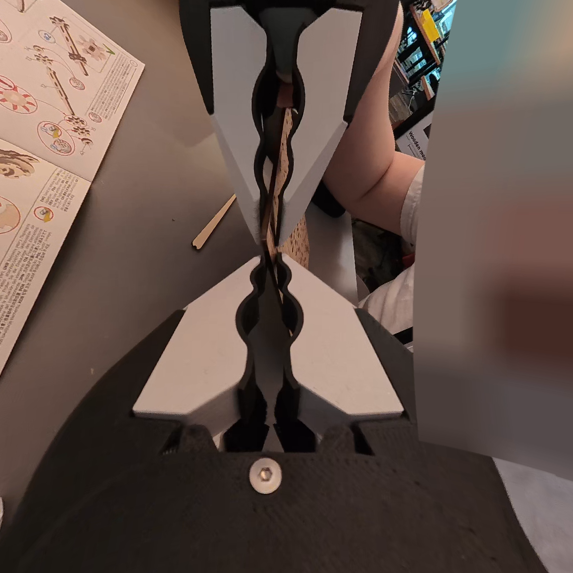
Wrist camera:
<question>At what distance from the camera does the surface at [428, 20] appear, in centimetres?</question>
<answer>The depth is 349.3 cm.</answer>
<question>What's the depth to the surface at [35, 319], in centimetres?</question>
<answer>15.1 cm from the camera.</answer>
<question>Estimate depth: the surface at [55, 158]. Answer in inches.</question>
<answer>Somewhere near 7.1 in.</answer>
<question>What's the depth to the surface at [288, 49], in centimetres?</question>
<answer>Its depth is about 14.2 cm.</answer>
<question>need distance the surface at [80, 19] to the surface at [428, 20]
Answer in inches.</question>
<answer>Around 192.9 in, point to point.</answer>
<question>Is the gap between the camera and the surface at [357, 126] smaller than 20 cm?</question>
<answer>No</answer>
